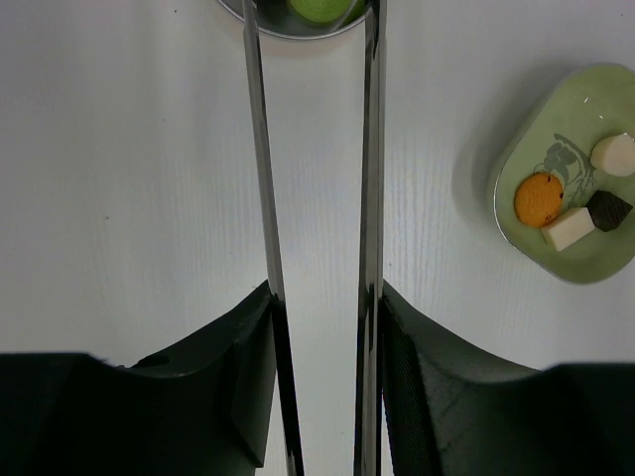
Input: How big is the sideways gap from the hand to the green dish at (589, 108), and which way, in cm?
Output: right: 19.9 centimetres
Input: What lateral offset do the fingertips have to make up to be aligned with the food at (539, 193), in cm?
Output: right: 16.8 centimetres
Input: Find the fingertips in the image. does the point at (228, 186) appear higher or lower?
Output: higher
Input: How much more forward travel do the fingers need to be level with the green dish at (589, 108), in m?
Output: ~0.182 metres
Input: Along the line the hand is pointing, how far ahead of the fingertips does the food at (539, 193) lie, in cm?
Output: ~14.2 centimetres
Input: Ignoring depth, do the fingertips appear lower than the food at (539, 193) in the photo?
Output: yes
